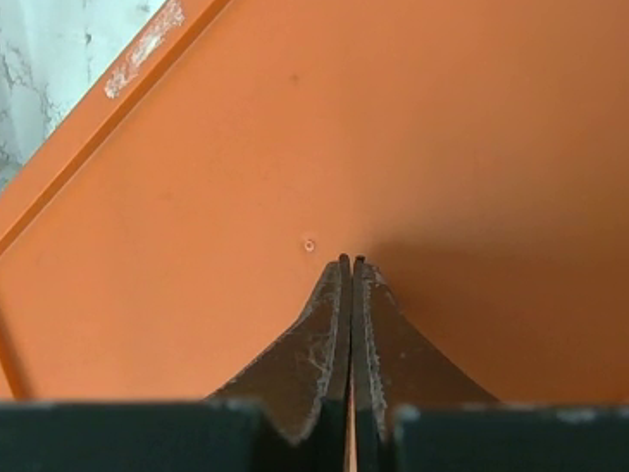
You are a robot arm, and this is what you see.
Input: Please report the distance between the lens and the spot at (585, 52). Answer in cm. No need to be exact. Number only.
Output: 13
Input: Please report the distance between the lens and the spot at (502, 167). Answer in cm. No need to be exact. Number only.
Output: 14
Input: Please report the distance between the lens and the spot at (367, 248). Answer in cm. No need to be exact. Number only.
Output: 16
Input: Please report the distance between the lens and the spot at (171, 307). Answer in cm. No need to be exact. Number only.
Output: 19
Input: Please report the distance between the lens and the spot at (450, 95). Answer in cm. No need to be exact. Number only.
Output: 15
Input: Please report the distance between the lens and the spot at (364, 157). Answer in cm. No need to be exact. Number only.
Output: 16
